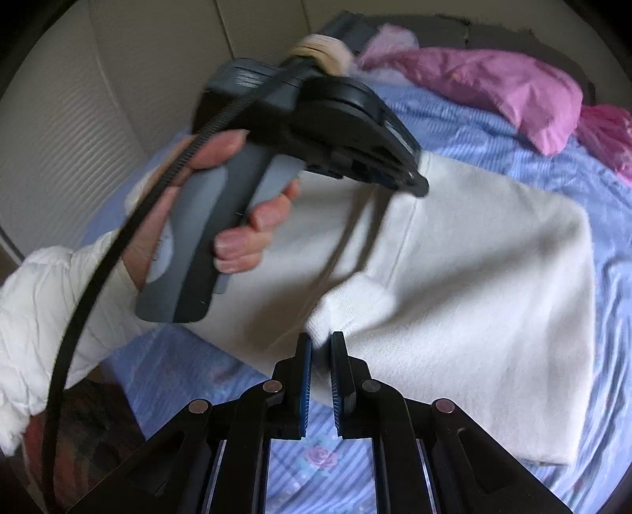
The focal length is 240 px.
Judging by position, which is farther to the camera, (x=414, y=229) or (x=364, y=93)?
(x=414, y=229)

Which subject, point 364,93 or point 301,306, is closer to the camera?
point 364,93

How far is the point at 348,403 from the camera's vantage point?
73 millimetres

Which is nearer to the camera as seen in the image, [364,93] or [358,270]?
[364,93]

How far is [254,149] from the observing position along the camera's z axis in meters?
0.099

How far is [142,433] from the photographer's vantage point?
0.523 ft

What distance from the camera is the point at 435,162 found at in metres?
0.201

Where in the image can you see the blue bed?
(511, 132)

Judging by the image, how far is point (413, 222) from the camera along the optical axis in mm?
184

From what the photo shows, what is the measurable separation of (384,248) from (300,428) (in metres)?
0.144

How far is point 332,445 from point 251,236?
0.141 meters

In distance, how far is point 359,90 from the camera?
7.5cm

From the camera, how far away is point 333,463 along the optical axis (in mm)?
126

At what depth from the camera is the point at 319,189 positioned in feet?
0.848

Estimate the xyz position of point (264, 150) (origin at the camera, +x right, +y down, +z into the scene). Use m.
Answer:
(-0.026, -0.057, 0.102)

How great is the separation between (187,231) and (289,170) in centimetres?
5.7

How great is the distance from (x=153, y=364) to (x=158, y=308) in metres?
0.156

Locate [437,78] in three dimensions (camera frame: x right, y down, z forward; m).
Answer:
(0.261, -0.425, 0.358)
